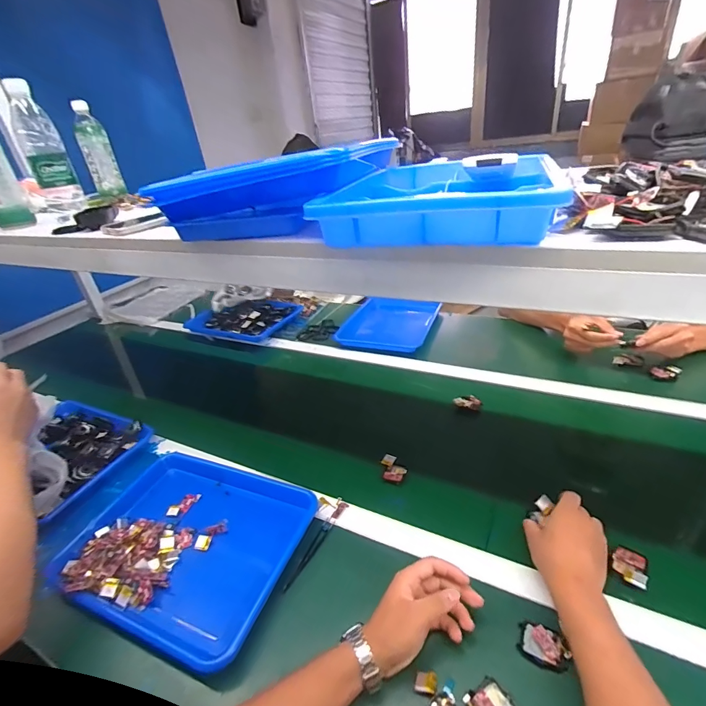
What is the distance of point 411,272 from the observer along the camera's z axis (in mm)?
354

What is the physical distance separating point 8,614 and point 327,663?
36.2 cm

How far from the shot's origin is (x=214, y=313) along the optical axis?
124.0 centimetres

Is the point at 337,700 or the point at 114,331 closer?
the point at 337,700

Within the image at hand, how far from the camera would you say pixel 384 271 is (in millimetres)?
361

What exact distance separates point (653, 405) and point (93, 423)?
1.131 meters

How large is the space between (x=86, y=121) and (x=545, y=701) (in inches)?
48.89

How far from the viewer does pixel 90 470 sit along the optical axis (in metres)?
0.706

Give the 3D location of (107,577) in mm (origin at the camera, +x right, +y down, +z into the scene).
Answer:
(-330, 302, 519)

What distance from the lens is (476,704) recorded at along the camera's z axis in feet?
1.244

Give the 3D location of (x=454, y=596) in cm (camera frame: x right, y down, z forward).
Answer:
(11.0, 26.4, 42.0)

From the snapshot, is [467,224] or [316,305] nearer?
[467,224]

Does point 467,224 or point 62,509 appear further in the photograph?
point 62,509

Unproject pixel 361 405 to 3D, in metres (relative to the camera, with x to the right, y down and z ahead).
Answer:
(0.032, 0.200, 1.462)

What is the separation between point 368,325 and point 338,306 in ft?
0.640

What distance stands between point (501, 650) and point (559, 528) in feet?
0.483

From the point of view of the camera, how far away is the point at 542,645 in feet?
1.369

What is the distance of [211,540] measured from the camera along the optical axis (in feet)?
1.860

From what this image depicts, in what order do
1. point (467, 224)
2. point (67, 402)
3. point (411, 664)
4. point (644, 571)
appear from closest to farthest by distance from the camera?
point (467, 224), point (411, 664), point (644, 571), point (67, 402)

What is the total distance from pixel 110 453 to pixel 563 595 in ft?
2.537

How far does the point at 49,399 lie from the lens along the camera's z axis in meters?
0.880

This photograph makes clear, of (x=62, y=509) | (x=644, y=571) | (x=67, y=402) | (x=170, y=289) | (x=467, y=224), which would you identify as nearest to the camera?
(x=467, y=224)

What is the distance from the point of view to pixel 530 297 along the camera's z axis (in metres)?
0.334
